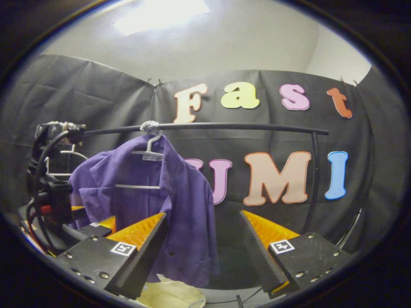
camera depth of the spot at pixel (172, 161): 31.0cm.
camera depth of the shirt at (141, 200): 28.3cm.
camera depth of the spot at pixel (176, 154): 32.2cm.
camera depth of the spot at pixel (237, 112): 75.4cm.
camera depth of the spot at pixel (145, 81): 103.0cm.
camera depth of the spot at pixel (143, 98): 97.8cm.
